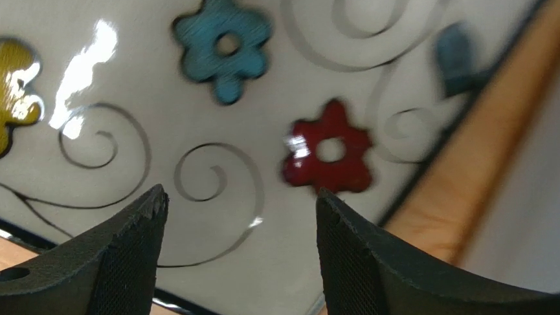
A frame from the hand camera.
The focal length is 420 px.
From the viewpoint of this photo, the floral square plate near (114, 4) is 13.3 centimeters away.
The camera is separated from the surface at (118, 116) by 14.4 centimeters.
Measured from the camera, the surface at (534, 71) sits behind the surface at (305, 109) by 3.6 centimeters.
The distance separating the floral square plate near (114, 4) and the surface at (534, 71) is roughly 17.9 centimeters.
